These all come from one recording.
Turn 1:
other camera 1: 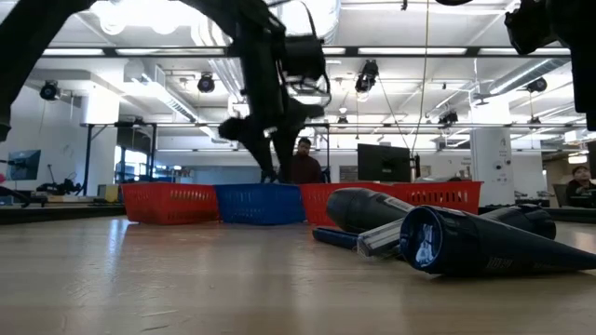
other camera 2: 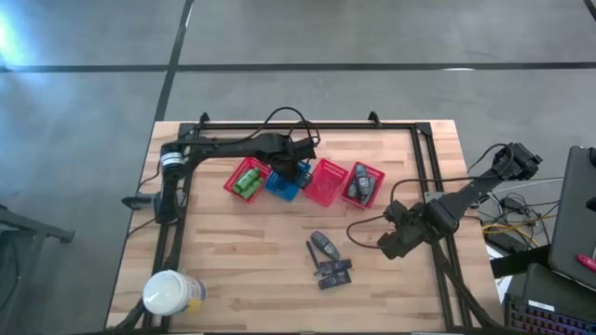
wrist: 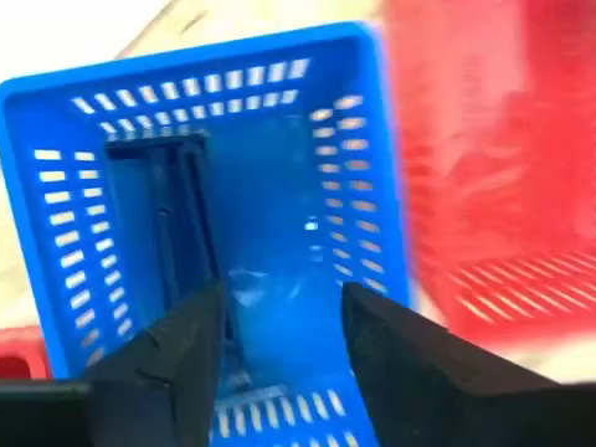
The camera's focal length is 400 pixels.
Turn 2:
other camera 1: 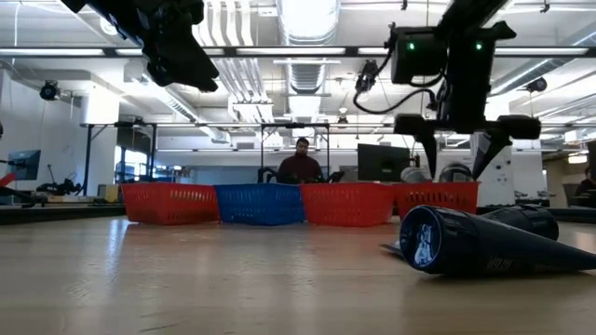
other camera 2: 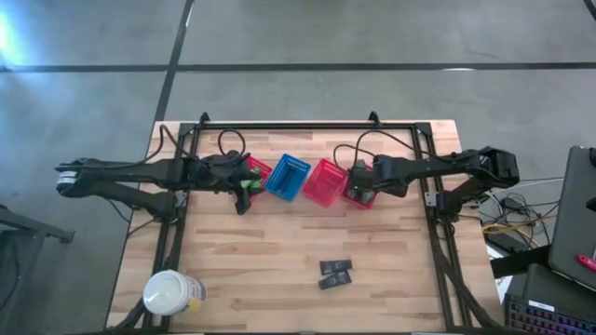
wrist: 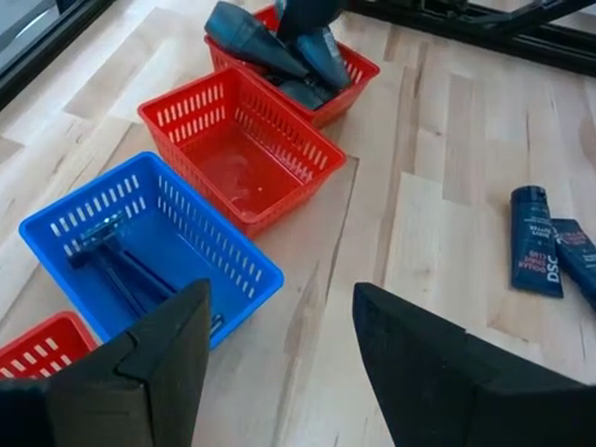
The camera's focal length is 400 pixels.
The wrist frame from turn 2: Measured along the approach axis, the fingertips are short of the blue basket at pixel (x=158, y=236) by 22.6cm.
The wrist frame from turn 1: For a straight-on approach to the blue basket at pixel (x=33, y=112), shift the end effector 7.5cm left and 4.7cm up.
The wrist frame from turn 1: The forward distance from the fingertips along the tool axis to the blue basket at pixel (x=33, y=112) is 2.8cm.
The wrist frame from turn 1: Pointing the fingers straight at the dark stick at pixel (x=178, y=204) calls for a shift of 3.9cm left and 0.7cm up.
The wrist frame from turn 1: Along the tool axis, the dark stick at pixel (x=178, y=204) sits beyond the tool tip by 6.6cm.
